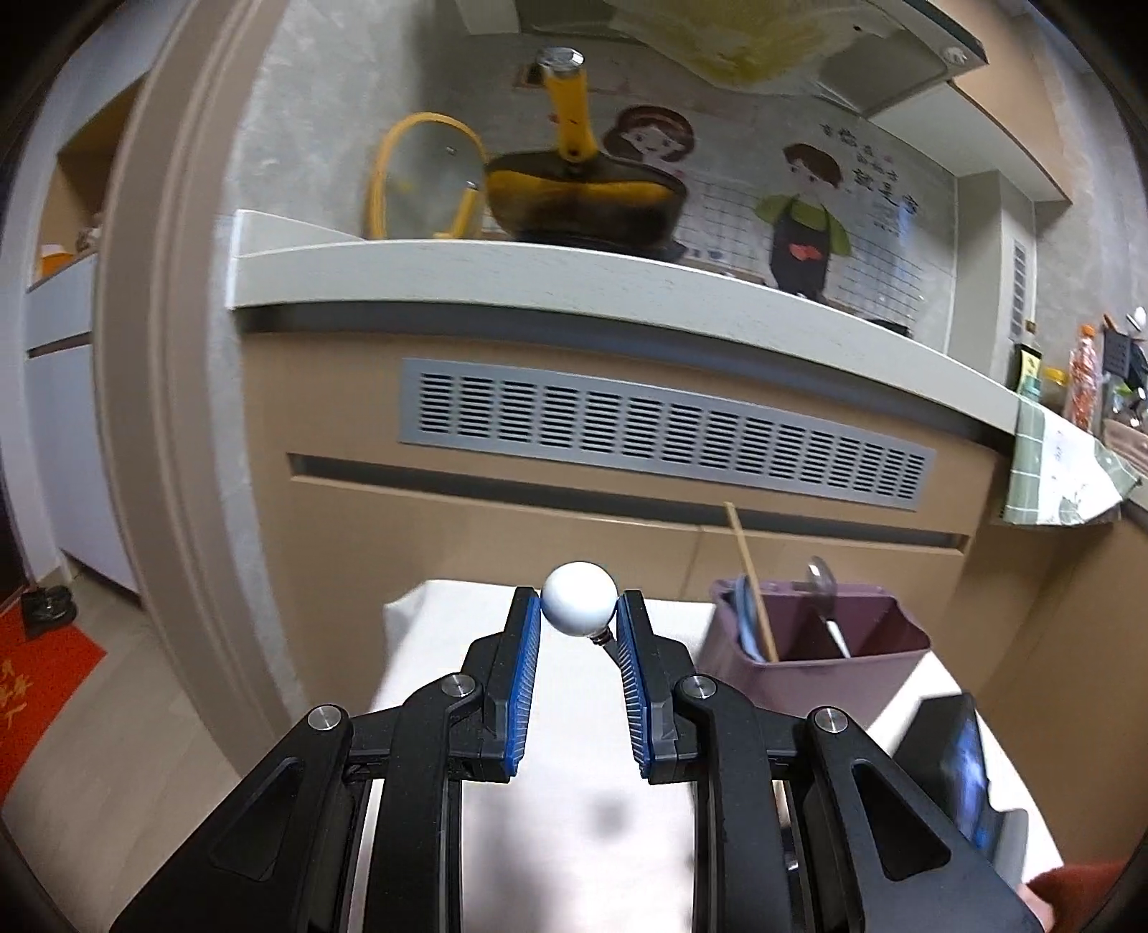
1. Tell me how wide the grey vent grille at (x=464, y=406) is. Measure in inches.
approximately 3.1 in
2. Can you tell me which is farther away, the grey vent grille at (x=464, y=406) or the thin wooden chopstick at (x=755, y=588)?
the grey vent grille
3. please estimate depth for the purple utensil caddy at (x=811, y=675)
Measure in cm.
approximately 24.0 cm
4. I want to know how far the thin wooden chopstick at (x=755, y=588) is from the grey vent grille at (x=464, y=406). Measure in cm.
approximately 28.2 cm
